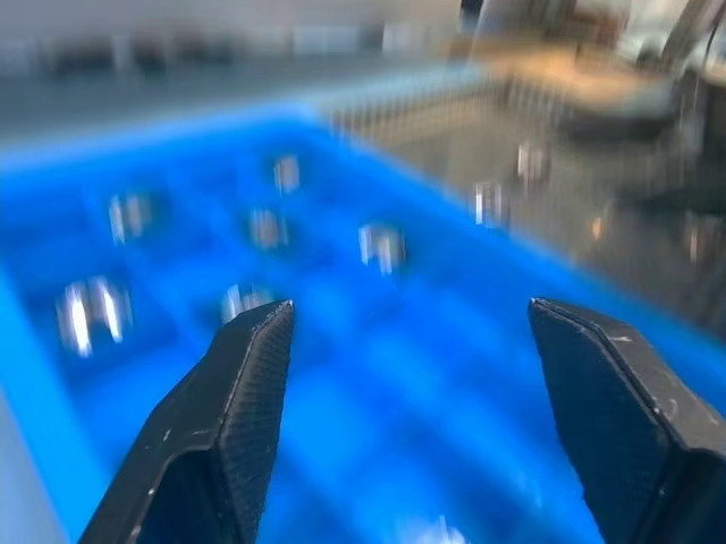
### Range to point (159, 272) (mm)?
approx. 225 mm

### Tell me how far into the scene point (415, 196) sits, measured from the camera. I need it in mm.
approx. 276 mm

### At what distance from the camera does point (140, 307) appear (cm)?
approx. 20.6 cm

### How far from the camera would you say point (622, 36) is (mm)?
approx. 996 mm

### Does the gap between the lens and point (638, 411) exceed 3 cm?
yes

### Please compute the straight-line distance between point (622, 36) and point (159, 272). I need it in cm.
approx. 116.6 cm

